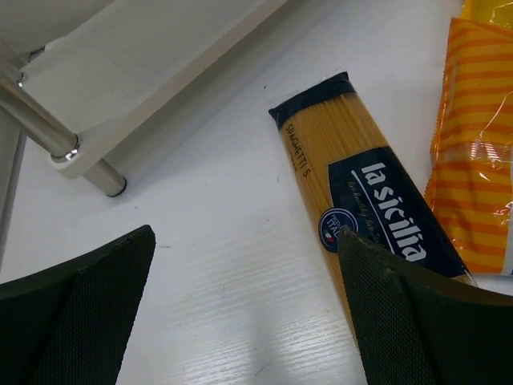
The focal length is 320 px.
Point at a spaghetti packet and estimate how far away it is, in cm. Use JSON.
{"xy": [355, 184], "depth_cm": 22.8}
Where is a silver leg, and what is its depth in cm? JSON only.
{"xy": [40, 124], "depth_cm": 23.6}
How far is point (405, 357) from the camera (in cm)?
7.8
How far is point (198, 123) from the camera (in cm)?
34.4
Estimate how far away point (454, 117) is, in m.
0.213
